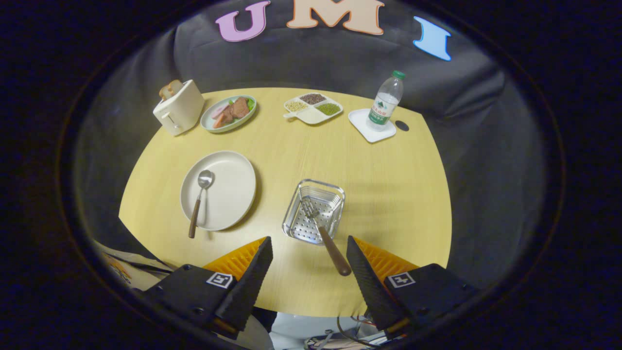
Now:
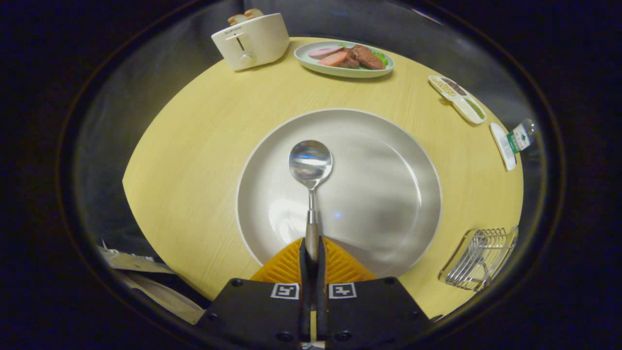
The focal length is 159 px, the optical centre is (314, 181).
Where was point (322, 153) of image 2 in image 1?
[209, 174]
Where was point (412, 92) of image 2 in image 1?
[266, 123]
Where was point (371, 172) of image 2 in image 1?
[229, 178]
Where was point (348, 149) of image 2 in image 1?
[220, 171]
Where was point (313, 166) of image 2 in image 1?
[204, 180]
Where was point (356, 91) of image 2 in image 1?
[230, 137]
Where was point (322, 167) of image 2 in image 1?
[208, 180]
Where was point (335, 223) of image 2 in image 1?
[216, 203]
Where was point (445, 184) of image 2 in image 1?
[276, 173]
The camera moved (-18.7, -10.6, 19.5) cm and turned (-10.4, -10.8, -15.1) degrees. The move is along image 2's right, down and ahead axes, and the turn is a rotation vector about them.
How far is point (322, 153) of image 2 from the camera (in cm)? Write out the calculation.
In image 1: (209, 174)
Lens distortion: too large to triangulate
Depth ~ 17.2 cm
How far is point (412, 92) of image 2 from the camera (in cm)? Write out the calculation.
In image 1: (266, 123)
Lens distortion: too large to triangulate
Depth ~ 21.7 cm
